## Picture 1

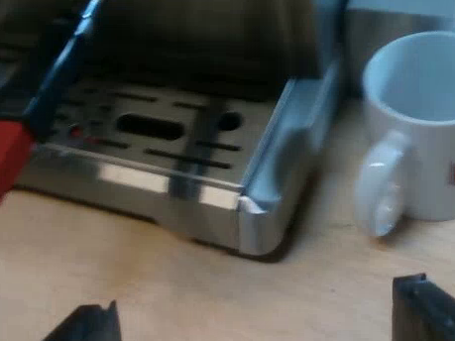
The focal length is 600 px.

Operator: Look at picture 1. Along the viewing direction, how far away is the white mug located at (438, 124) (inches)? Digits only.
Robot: 13.3
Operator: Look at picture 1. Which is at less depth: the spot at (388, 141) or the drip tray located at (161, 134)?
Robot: spot at (388, 141)
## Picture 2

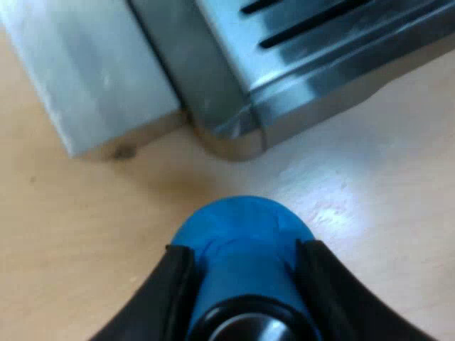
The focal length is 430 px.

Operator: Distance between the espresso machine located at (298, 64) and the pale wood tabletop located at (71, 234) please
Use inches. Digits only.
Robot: 5.7
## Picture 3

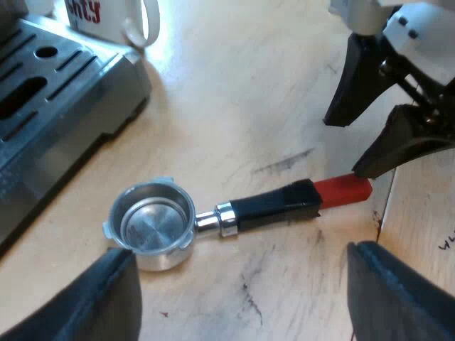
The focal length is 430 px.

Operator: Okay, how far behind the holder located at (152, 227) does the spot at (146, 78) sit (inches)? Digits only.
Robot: 3.5
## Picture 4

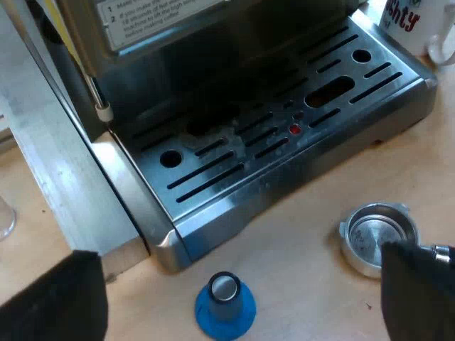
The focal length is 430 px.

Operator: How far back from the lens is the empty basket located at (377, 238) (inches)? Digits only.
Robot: 15.0
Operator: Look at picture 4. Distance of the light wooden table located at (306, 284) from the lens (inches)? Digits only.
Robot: 15.0
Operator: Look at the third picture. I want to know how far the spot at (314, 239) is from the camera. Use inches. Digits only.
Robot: 13.7
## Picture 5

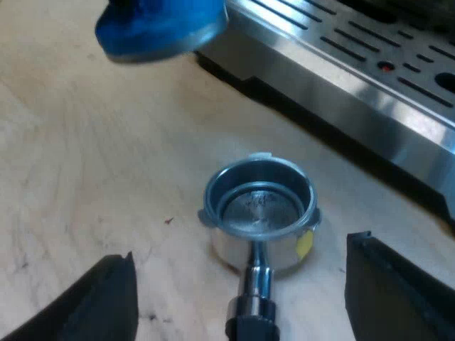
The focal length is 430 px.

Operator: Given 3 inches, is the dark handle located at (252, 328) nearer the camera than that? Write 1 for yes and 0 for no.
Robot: 0
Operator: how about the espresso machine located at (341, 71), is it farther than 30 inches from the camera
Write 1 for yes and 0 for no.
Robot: 0
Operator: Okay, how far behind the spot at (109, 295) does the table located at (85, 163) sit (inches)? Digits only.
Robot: 7.7
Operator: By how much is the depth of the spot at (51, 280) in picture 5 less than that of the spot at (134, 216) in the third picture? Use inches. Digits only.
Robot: 3.2
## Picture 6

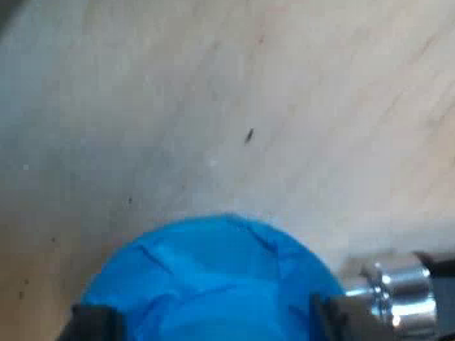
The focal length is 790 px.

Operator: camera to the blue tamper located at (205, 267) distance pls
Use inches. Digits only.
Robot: 4.8
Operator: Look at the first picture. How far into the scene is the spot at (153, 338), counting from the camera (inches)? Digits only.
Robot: 15.4
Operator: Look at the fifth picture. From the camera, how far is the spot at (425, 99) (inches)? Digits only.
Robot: 10.1
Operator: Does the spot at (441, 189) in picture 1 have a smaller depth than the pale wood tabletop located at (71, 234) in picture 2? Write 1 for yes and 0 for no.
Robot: 0
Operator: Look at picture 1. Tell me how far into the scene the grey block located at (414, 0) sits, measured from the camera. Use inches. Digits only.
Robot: 17.0
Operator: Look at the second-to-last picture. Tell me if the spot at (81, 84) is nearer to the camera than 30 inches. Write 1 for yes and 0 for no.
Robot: 1
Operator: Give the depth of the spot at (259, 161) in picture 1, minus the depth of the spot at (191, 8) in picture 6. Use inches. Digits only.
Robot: 7.1
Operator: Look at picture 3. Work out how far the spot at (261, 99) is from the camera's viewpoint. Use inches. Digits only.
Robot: 17.7
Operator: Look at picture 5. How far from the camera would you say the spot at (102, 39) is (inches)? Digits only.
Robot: 6.4
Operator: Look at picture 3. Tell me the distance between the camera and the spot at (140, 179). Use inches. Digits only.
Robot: 14.6
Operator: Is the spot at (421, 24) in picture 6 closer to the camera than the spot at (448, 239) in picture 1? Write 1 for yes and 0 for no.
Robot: 1
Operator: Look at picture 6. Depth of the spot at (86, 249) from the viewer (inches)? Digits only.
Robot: 8.1
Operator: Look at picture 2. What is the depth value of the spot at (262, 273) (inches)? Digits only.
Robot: 3.6
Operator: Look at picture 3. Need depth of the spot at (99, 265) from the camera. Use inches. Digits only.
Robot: 4.1
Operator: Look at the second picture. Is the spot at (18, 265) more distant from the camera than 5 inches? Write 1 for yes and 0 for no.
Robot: 1
